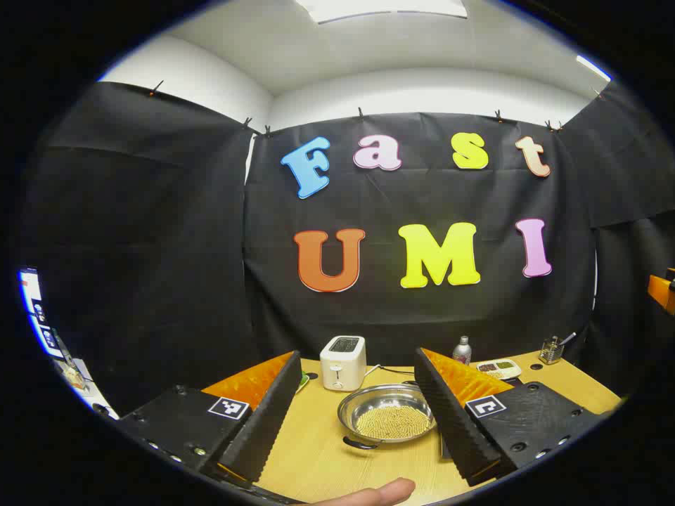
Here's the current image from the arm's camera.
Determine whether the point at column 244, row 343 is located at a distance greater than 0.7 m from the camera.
Yes.

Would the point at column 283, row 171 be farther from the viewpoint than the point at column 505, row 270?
Yes.

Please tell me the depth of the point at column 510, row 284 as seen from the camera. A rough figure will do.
It's roughly 0.76 m from the lens.

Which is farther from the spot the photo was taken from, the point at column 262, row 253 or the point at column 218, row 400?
The point at column 262, row 253.

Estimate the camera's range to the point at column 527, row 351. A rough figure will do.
Depth: 0.68 m.

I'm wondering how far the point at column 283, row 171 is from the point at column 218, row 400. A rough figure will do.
It comes to 1.16 m.

